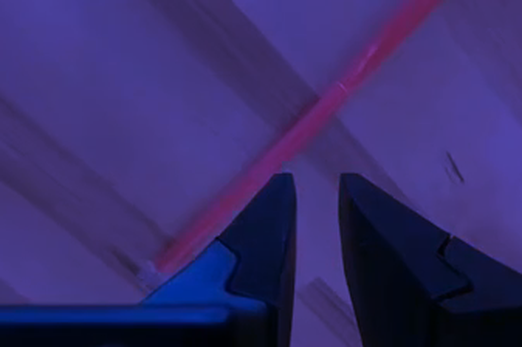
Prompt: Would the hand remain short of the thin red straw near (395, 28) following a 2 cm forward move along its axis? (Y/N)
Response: Y

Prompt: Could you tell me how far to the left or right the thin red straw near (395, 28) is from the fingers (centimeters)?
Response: right by 2.5 cm

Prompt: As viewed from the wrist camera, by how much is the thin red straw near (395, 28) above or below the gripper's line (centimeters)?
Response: up by 2.6 cm

